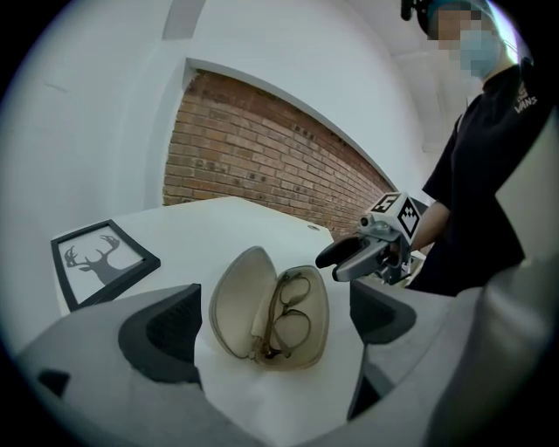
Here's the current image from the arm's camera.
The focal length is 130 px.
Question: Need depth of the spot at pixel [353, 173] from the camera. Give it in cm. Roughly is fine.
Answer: Approximately 122 centimetres

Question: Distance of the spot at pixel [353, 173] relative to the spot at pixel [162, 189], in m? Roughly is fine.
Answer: Approximately 1.58 metres

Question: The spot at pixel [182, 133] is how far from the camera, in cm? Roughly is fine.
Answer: Approximately 53 centimetres

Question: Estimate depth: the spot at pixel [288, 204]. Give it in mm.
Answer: Approximately 1009 millimetres

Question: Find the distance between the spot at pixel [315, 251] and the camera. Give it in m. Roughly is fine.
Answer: Approximately 0.41 metres

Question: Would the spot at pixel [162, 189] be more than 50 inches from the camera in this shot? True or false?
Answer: False

